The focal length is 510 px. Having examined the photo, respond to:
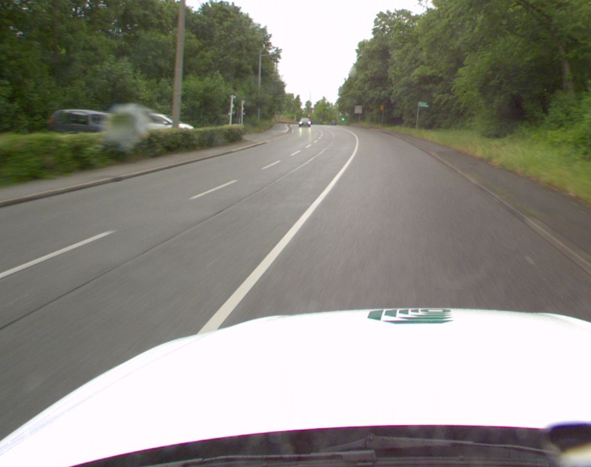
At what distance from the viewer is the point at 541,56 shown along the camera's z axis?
21.2 metres

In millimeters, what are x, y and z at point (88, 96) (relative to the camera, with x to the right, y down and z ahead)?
(-13776, -9414, 37338)

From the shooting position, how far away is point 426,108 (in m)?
45.6

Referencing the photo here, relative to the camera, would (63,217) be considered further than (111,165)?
No

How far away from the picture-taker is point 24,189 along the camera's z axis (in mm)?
12266

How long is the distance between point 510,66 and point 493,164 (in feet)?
31.4

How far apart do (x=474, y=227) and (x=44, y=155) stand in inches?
445

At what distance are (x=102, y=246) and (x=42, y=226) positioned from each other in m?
2.11

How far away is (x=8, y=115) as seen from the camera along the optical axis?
32283mm

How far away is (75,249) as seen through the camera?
6.93 meters

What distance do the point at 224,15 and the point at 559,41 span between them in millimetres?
44471

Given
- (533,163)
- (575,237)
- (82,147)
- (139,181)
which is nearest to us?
(575,237)

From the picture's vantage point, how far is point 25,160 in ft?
43.8

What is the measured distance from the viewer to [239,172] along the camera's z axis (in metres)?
16.0

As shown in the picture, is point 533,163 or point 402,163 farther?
point 402,163

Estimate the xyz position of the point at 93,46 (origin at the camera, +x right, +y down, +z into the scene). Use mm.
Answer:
(-14065, -13264, 38052)

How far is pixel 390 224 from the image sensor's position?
732 cm

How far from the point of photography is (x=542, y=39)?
20791mm

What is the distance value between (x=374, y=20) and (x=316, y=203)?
2685 inches

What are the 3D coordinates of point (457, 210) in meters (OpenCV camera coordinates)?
(2.67, -0.31, 8.09)

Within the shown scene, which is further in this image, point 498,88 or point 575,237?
point 498,88

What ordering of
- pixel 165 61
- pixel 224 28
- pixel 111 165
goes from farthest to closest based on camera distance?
1. pixel 224 28
2. pixel 165 61
3. pixel 111 165

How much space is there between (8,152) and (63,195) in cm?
216
